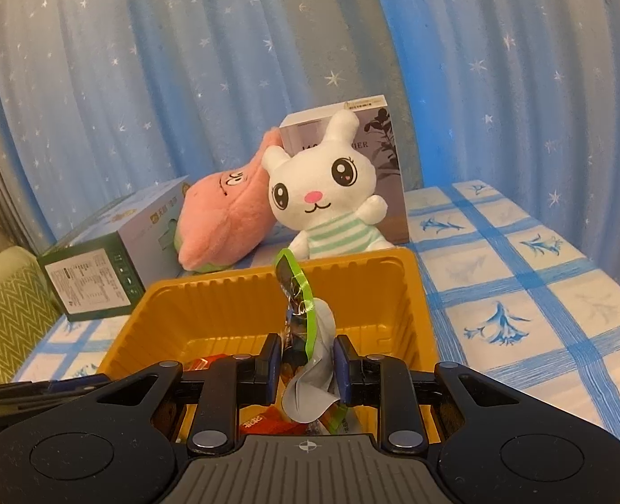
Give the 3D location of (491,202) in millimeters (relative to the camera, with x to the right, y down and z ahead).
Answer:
(289, -80, 474)

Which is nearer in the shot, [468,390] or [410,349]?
[468,390]

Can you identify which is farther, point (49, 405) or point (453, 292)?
point (453, 292)

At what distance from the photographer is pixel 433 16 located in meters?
0.458

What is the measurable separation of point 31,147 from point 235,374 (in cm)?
131.2

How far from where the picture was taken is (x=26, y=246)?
1050 mm

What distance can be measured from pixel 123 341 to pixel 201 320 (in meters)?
0.090

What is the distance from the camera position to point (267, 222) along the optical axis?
1.545 ft

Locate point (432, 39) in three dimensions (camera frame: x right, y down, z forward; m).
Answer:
(0.219, -0.383, 0.485)

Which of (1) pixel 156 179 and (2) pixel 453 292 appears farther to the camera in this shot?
(1) pixel 156 179

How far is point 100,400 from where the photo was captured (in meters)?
0.064

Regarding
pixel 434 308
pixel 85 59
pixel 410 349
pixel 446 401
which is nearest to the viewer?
pixel 446 401

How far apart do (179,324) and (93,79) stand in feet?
2.357

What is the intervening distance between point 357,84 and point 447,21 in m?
0.216

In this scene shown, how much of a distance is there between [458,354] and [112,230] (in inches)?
16.68

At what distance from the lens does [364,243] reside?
338mm

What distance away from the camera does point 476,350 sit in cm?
25.0

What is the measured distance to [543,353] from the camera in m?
0.221

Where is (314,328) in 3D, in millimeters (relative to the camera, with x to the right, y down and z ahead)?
(2, 31, 134)

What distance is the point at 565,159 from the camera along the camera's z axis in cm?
47.6

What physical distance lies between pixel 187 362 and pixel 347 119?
30.9cm

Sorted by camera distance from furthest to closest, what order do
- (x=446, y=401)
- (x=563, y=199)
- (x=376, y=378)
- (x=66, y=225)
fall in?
(x=66, y=225) > (x=563, y=199) > (x=376, y=378) > (x=446, y=401)

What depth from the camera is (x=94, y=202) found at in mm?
900
